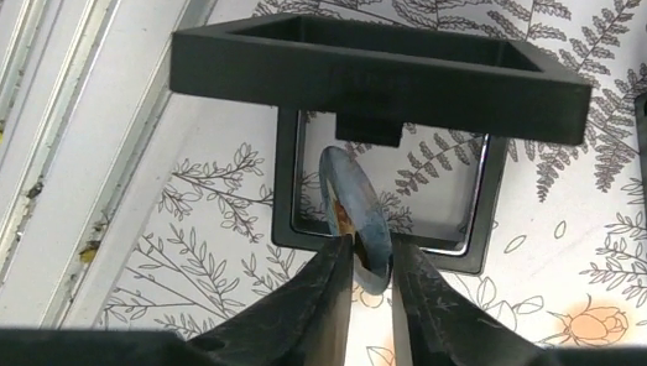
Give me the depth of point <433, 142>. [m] Point <433, 142> appears at a camera distance of 0.162 metres.
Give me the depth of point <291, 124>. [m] Point <291, 124> appears at a camera distance of 0.168 metres.
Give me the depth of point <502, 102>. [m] Point <502, 102> appears at a camera distance of 0.081 metres.
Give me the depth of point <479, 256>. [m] Point <479, 256> appears at a camera distance of 0.171 metres.
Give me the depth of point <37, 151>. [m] Point <37, 151> appears at a camera distance of 0.222 metres.
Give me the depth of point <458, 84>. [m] Point <458, 84> appears at a camera distance of 0.081 metres.
